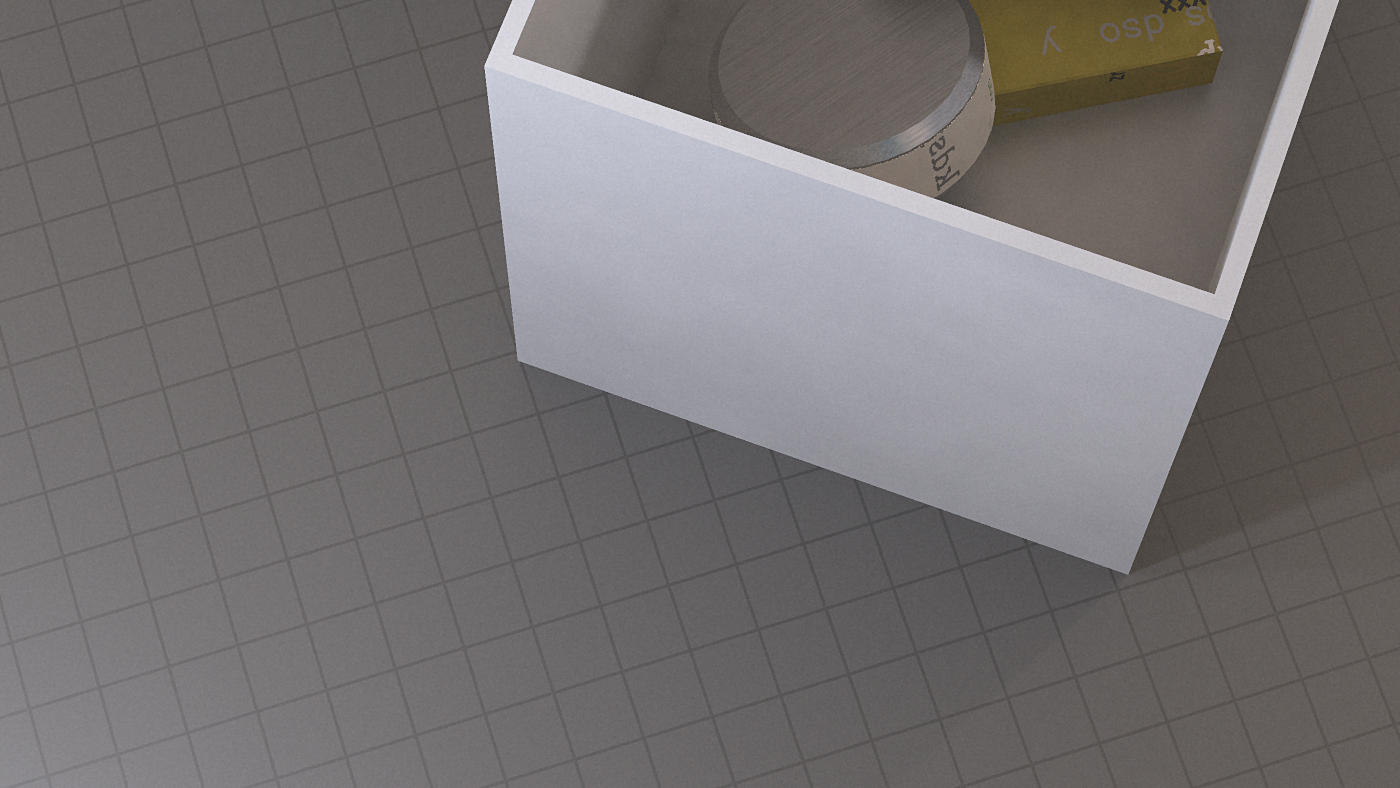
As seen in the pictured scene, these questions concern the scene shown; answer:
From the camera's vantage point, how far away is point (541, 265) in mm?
1081

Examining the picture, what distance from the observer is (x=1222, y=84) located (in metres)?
1.197

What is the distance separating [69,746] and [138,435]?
10.0cm

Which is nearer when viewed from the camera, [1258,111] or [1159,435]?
[1159,435]

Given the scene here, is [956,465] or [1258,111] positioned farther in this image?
[1258,111]

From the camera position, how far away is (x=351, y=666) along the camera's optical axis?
3.720ft

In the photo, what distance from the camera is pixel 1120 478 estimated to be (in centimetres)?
107.0

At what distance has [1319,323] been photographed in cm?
117.3

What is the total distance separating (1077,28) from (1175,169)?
0.182ft

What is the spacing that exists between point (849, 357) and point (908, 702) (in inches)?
5.03

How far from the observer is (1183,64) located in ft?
3.861

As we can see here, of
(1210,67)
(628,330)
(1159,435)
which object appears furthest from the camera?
(1210,67)

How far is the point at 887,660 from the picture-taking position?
1.136 meters

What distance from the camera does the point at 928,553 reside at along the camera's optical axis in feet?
3.764

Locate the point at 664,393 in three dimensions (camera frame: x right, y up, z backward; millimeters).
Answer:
(-11, 0, -1146)

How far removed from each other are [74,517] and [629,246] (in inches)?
8.58

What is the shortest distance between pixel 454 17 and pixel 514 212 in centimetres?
17.4

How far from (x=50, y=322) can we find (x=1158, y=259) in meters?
0.347

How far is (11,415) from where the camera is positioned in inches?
45.67

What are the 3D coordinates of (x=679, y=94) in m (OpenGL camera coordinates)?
(-0.007, 0.095, -1.195)

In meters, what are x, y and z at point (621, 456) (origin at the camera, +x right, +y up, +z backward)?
(-0.024, -0.019, -1.157)

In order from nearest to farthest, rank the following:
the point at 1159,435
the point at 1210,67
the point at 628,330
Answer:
1. the point at 1159,435
2. the point at 628,330
3. the point at 1210,67

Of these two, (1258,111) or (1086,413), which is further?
(1258,111)
